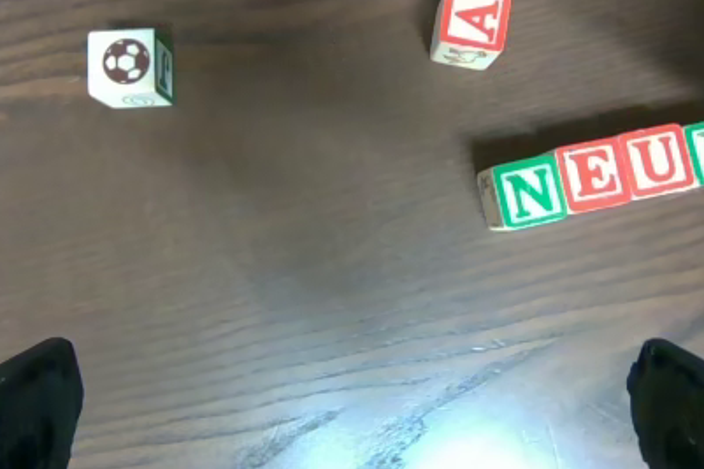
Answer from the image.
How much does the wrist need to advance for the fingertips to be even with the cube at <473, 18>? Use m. Around 0.20 m forward.
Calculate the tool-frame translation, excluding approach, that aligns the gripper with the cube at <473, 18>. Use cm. To center the cube at <473, 18> on the tool axis, the gripper moves 6 cm right and 2 cm up.
